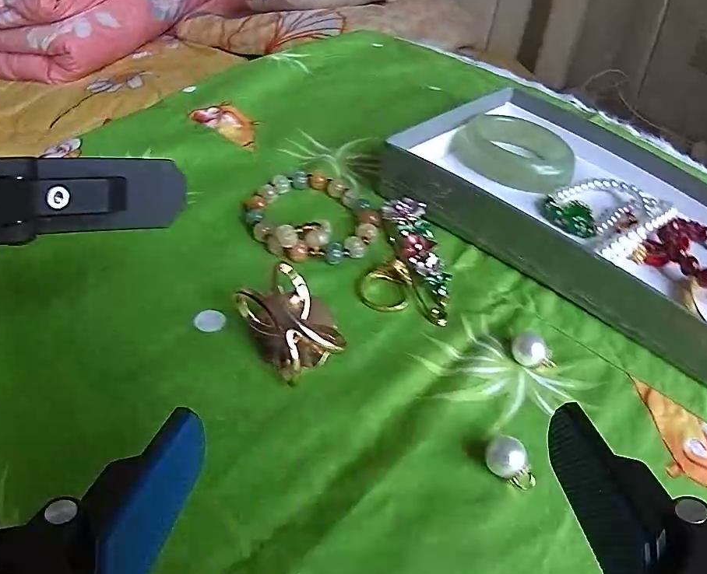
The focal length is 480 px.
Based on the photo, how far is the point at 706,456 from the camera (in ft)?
0.50

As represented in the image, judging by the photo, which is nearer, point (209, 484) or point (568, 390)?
point (209, 484)

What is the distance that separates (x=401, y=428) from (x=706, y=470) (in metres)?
0.13

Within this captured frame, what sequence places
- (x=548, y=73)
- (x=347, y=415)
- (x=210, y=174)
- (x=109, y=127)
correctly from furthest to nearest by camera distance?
(x=548, y=73)
(x=109, y=127)
(x=210, y=174)
(x=347, y=415)

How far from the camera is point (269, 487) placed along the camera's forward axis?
0.14 meters

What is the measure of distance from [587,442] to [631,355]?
12.6cm

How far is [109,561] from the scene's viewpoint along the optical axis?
6.1 centimetres

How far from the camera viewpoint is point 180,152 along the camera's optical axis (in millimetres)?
271

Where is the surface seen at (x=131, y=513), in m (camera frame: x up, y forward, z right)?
(-0.040, 0.072, -0.040)

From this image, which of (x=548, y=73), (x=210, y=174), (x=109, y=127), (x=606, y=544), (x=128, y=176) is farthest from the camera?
(x=548, y=73)

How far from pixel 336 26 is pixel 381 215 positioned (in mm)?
724

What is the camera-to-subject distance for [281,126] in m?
0.30

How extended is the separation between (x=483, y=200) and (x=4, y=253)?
0.801 ft

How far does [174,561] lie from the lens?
118 mm

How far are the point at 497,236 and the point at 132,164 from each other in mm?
166

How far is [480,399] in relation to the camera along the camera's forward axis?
0.17 m

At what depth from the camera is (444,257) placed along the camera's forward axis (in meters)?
0.22

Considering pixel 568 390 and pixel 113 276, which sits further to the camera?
pixel 113 276

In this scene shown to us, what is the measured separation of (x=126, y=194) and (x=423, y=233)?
145 millimetres

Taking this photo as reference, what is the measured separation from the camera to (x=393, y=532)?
0.13 metres

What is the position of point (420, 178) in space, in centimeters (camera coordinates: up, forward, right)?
(5.4, 23.3, 3.3)

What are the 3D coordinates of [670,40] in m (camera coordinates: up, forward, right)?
(0.536, 0.765, 0.675)

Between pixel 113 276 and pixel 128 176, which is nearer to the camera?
pixel 128 176
